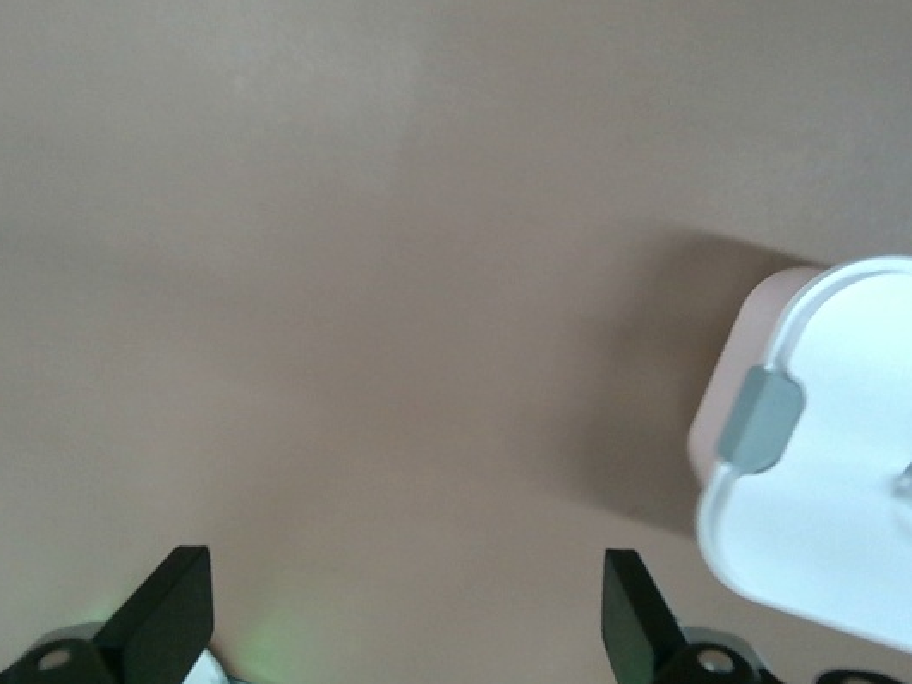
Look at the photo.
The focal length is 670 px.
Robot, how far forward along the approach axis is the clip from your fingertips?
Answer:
9.4in.
